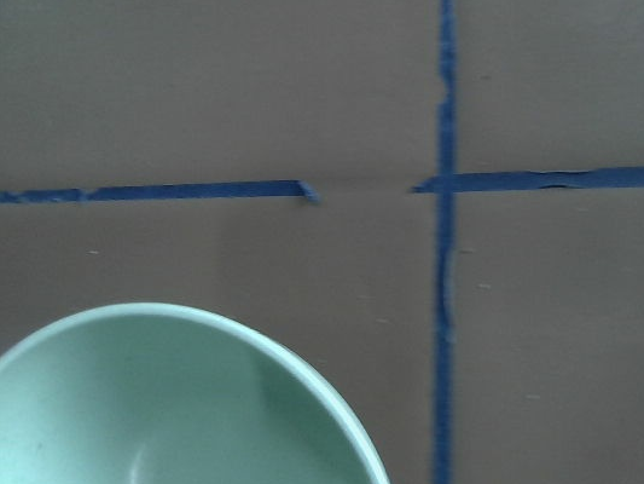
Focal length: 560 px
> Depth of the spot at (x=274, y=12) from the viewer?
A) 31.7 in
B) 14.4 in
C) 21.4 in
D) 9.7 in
B)
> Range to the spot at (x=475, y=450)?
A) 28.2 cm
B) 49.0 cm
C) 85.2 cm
A)
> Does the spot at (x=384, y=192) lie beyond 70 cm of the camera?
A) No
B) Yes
A)
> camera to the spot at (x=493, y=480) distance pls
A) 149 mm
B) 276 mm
B)
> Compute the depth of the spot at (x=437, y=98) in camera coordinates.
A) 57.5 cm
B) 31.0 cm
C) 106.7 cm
B)
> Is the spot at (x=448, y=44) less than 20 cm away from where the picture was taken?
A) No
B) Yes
A)
